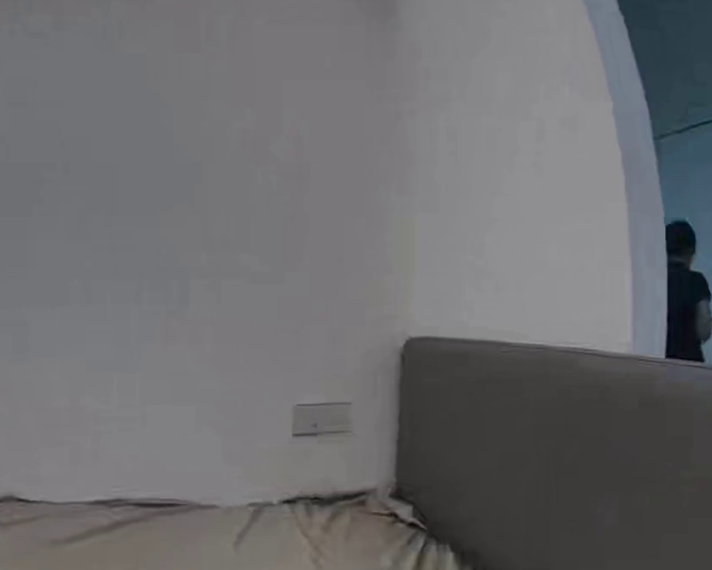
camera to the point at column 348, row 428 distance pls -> Approximately 1421 millimeters
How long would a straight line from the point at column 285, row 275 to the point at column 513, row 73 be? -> Approximately 809 millimeters
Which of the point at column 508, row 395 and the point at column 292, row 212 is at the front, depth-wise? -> The point at column 508, row 395
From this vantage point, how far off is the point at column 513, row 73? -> Approximately 1044 millimeters
